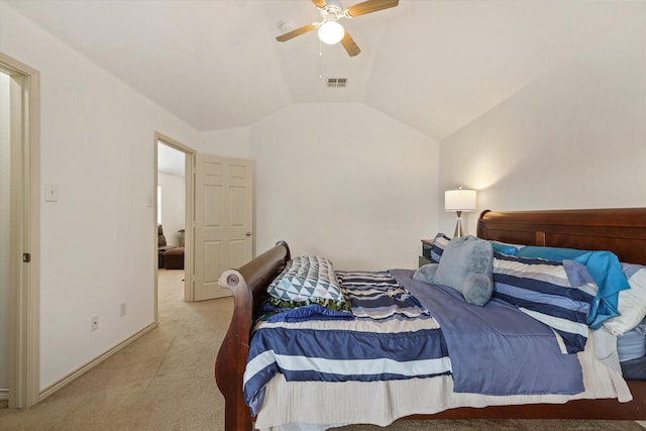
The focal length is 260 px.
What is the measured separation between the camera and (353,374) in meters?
1.18

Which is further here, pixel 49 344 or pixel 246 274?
pixel 49 344

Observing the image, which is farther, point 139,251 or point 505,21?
point 139,251

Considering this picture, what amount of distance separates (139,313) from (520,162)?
150 inches

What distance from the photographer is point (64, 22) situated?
1.73 meters

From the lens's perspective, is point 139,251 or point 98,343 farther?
point 139,251

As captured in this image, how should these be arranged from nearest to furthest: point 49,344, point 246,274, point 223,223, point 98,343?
point 246,274
point 49,344
point 98,343
point 223,223

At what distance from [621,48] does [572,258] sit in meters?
1.28

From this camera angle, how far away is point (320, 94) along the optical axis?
3711 millimetres

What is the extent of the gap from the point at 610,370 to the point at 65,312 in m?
3.23

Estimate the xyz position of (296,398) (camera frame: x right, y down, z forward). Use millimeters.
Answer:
(-118, 803, 1155)

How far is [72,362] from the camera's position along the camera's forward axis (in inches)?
74.0

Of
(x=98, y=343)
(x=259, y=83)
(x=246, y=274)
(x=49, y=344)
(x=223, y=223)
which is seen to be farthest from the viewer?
(x=223, y=223)

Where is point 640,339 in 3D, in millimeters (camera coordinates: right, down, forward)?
(1529, 598, 1266)

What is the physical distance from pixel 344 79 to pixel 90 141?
269cm

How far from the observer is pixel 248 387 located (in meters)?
1.11

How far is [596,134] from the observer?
66.4 inches

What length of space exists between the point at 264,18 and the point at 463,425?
10.6ft

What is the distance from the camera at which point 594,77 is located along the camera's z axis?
1.69m

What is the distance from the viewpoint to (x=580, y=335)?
48.1 inches

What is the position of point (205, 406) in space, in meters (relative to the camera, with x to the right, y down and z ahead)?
(-0.73, 1.19, 1.63)

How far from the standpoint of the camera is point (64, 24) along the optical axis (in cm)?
174

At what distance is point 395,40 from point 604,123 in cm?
172
